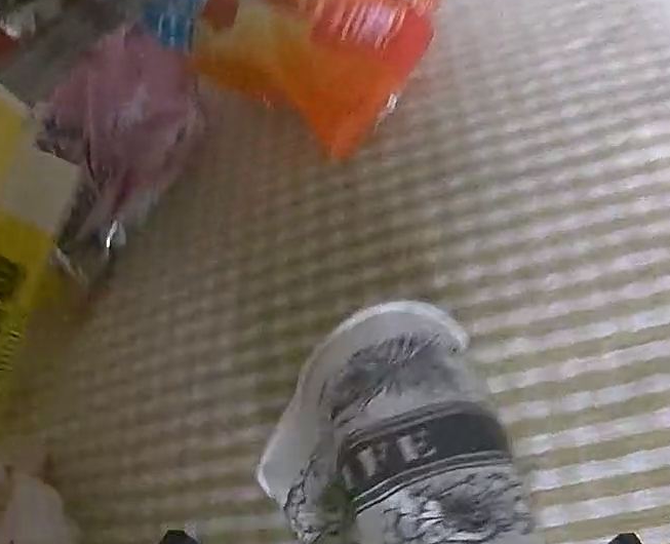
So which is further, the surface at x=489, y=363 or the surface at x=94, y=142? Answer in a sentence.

For the surface at x=489, y=363 versus the surface at x=94, y=142, the deeper object is the surface at x=94, y=142.

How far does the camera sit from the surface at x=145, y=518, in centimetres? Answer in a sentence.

The surface at x=145, y=518 lies at roughly 21.3 cm from the camera.

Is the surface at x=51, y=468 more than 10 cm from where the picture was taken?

yes

